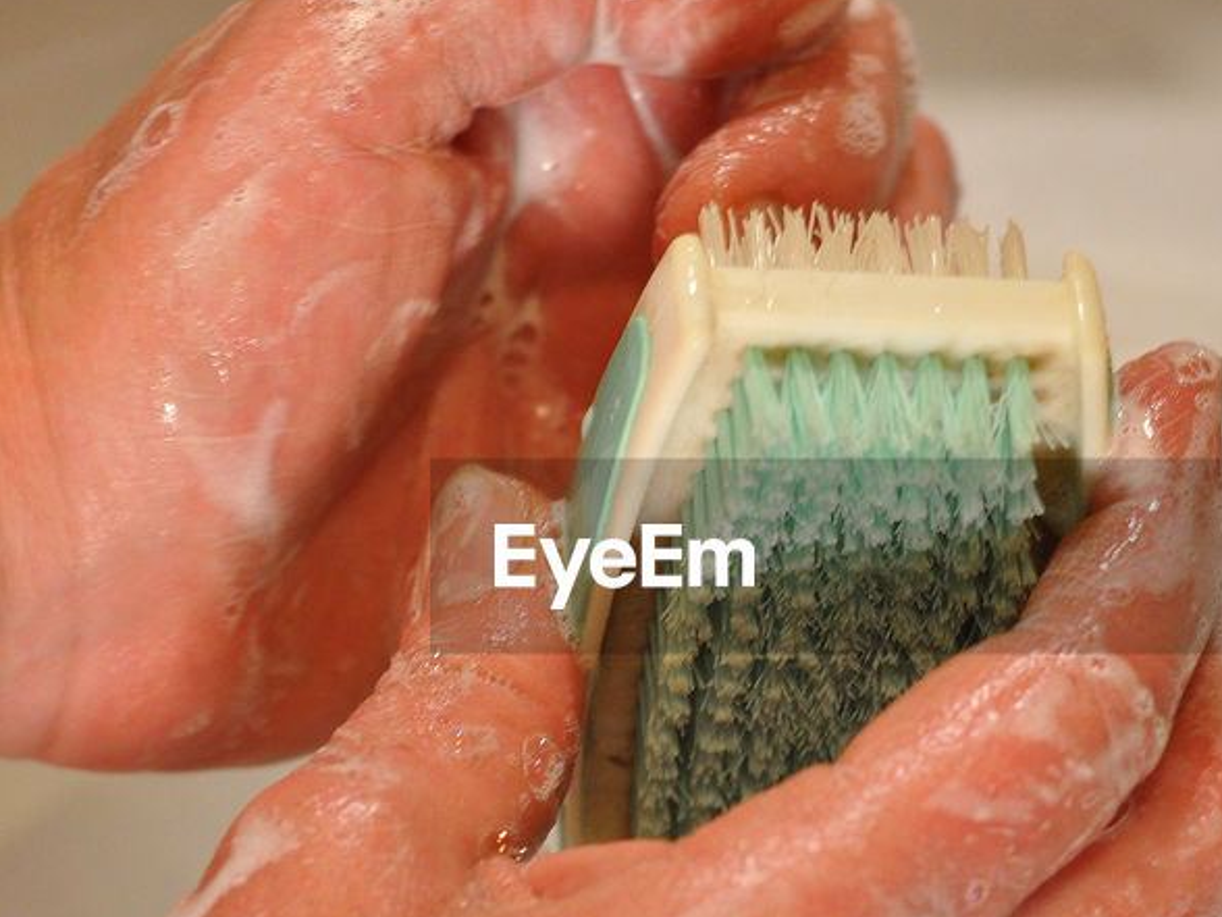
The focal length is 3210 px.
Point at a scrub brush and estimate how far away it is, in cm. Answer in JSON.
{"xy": [813, 495], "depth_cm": 31.5}
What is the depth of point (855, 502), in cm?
31.7
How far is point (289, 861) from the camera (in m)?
0.31
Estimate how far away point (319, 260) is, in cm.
35.3
